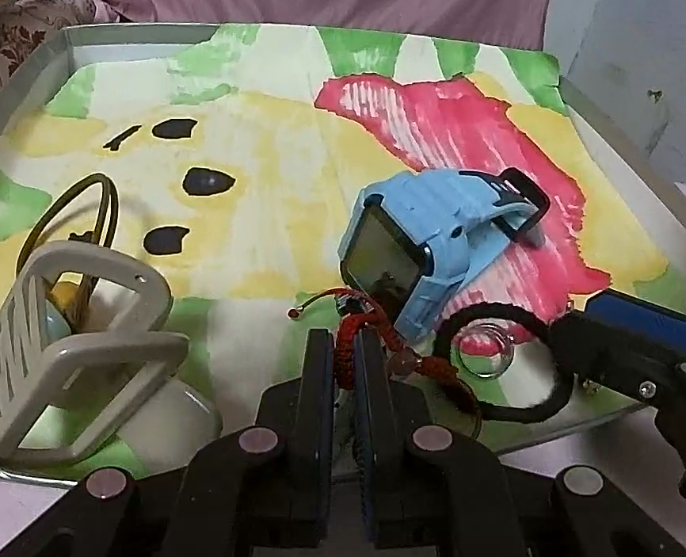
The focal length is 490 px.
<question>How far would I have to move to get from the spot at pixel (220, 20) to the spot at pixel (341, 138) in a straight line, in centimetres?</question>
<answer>107.6 cm</answer>
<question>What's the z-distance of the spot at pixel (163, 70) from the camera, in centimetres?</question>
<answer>25.1 cm</answer>
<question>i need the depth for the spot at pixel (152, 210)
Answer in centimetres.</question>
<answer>18.8 cm</answer>
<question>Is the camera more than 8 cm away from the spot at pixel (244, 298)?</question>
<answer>Yes</answer>
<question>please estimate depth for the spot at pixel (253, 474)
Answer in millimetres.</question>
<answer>76 mm</answer>
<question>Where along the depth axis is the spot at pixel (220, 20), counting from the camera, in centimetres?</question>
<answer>109.9 cm</answer>
